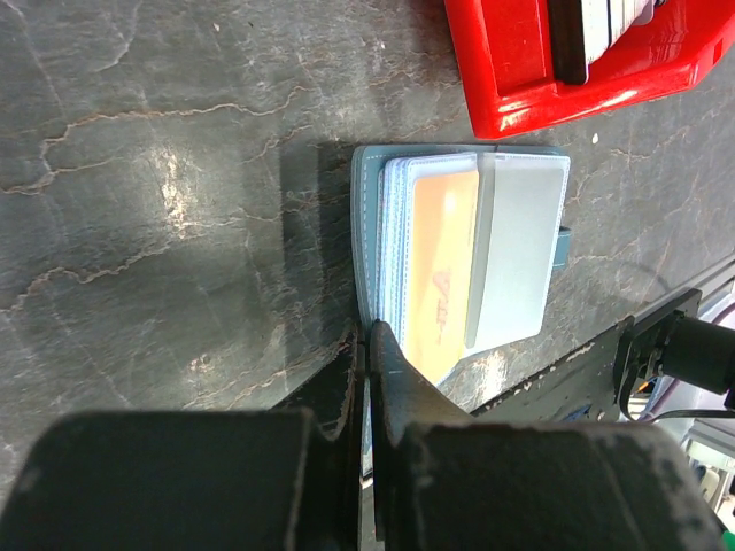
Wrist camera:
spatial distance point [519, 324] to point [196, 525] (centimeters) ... 22.0
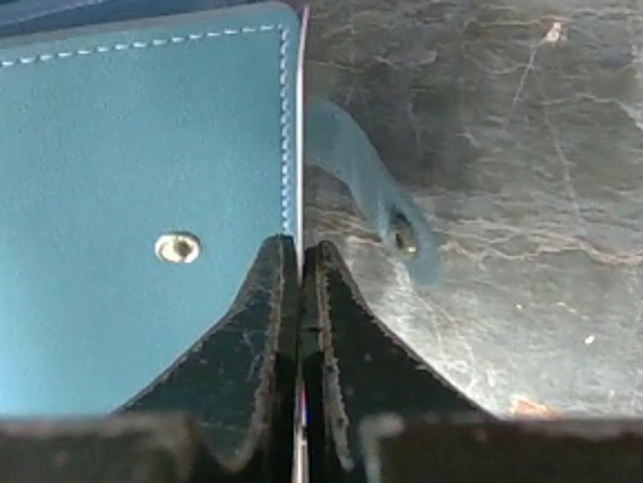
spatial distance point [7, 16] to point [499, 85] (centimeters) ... 10.0
